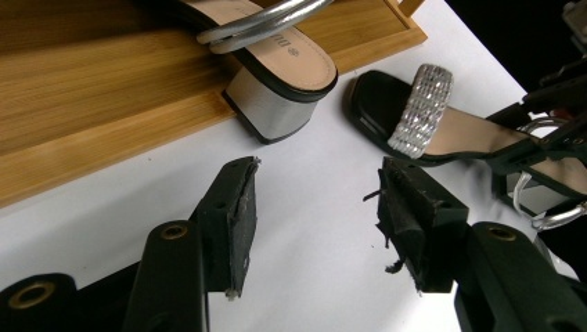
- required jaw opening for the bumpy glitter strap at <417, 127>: 2.9 centimetres.
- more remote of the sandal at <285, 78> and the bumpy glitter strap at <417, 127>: The bumpy glitter strap.
